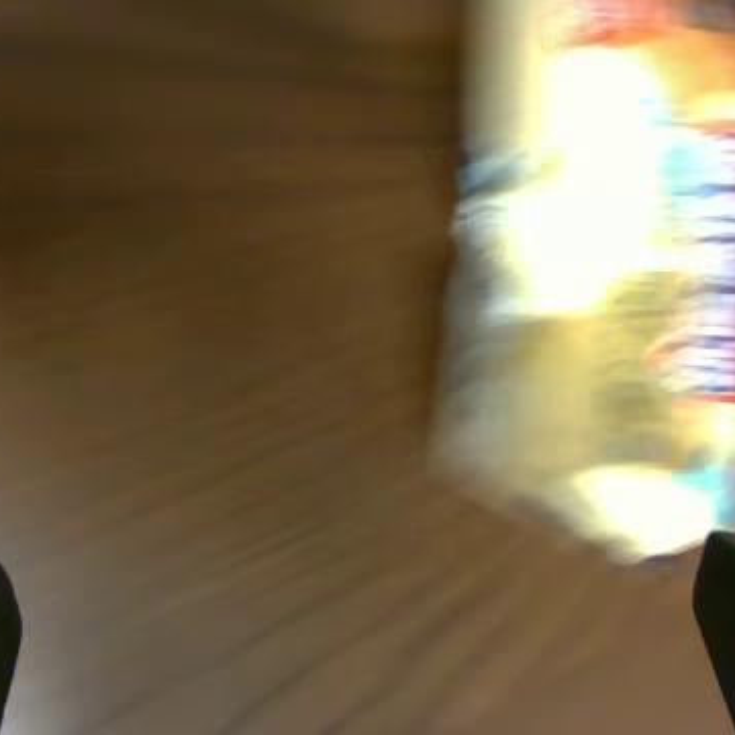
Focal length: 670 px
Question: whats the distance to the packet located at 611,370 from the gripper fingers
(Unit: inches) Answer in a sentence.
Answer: The distance separating the packet located at 611,370 from the fingertips is 5.3 inches.

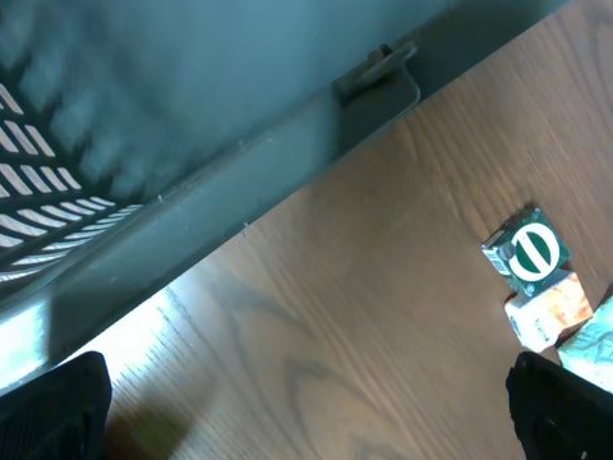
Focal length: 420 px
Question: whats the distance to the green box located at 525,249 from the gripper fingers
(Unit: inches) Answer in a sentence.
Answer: The distance separating the green box located at 525,249 from the fingertips is 14.6 inches.

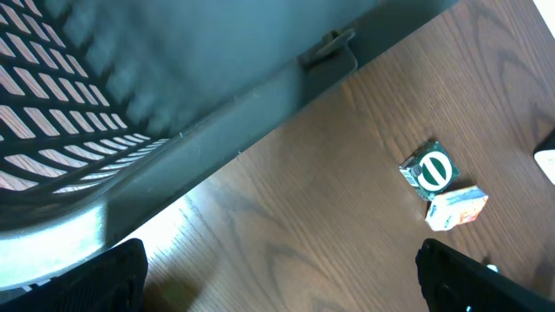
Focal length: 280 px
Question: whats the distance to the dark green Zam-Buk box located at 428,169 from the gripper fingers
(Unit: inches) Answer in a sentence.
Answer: The distance separating the dark green Zam-Buk box located at 428,169 from the fingertips is 14.6 inches.

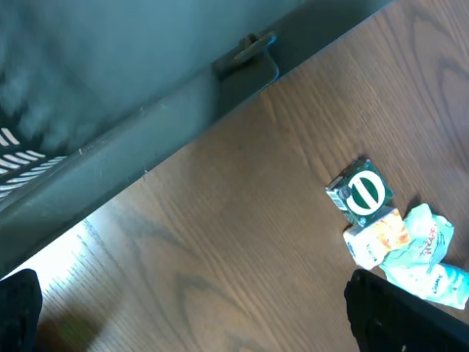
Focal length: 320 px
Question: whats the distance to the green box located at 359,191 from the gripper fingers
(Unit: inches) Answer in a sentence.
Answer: The distance separating the green box located at 359,191 from the fingertips is 14.6 inches.

